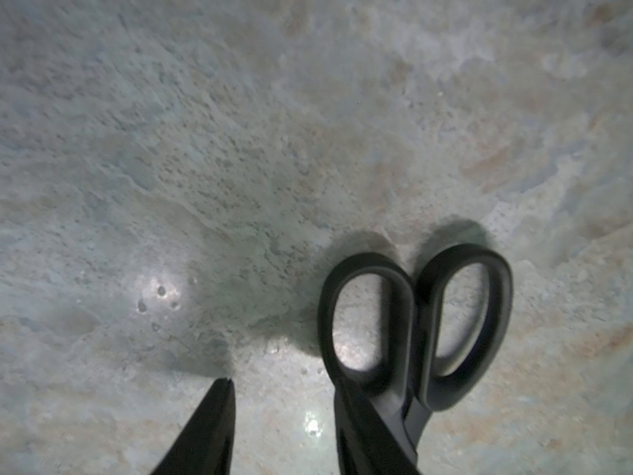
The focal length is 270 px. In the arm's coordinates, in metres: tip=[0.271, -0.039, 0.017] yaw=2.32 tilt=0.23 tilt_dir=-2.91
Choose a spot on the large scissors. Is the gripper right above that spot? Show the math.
Large scissors: pixel (388, 398)
Spot straight below the gripper: (281, 365)
Gap right in the image ≈ 0.045 m
Gap up in the image ≈ -0.016 m
Image right, in the arm's axes = (cos(yaw), sin(yaw)) = (cos(2.32), sin(2.32)) = (-0.681, 0.732)
Image up, in the arm's axes = (-sin(yaw), cos(yaw)) = (-0.732, -0.681)
Move = gap right * image right + gap up * image up = 0.045 * (-0.681, 0.732) + (-0.016) * (-0.732, -0.681) = (-0.019, 0.044) m
Goal = tip + move = (0.271, -0.039) + (-0.019, 0.044) = (0.252, 0.005) m
Length of the move = sqrt((-0.019)^2 + 0.044^2) = 0.048 m
Lined up (within 0.02 m)? 0.048 >= 0.02, so no
